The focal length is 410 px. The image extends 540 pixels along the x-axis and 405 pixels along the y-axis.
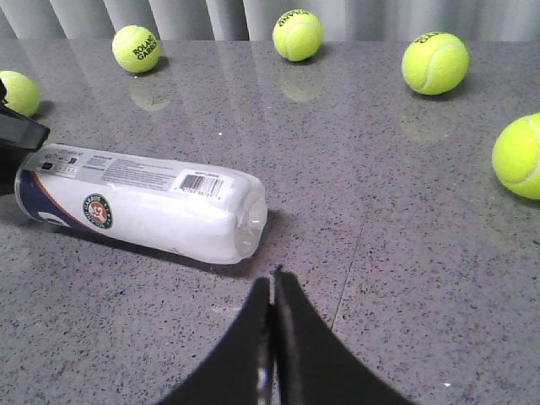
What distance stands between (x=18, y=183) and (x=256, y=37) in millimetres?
452

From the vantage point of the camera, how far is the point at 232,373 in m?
0.07

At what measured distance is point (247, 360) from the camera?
74 mm

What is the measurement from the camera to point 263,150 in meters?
0.43

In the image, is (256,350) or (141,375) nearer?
(256,350)

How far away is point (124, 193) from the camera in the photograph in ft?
0.98

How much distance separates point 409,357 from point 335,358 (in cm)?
19.5

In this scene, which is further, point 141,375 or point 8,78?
point 8,78

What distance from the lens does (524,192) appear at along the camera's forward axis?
313 mm

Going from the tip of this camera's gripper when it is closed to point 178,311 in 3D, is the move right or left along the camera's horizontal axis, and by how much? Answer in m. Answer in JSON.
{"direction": "left", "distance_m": 0.068}

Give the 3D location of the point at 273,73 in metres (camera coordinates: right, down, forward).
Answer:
(0.001, -0.165, 0.569)

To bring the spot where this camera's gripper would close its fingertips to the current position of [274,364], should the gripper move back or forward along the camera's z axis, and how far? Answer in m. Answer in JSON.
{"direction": "back", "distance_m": 0.020}

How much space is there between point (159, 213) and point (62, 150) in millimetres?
121

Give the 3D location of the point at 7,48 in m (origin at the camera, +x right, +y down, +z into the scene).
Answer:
(-0.565, -0.308, 0.884)

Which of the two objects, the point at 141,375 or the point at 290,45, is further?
the point at 290,45

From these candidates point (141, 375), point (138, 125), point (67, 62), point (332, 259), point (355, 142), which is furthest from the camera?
point (67, 62)

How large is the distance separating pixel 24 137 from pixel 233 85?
30.0cm

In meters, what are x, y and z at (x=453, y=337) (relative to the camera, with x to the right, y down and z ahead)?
(0.107, 0.086, 0.249)

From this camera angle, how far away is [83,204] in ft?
1.03

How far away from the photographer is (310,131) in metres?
0.45

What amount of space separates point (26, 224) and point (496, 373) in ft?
1.33

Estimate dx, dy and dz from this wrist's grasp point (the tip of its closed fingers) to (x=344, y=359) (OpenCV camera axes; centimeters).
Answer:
(1.2, -0.2, -4.3)

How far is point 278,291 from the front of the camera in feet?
0.33

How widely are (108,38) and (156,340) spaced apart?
734 millimetres

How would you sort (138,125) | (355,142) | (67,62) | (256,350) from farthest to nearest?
(67,62) > (138,125) > (355,142) > (256,350)

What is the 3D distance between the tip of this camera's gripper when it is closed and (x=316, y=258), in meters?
0.20

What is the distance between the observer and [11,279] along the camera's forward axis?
0.35 m
